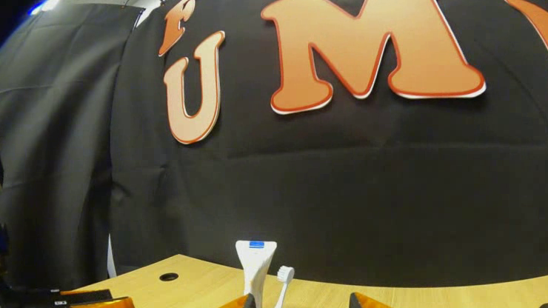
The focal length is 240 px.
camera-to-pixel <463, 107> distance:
26 cm.
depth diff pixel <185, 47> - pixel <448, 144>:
34 cm.
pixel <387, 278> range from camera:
33 cm.
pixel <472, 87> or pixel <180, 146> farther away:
Pixel <180, 146>.
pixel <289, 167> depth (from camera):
43 cm.
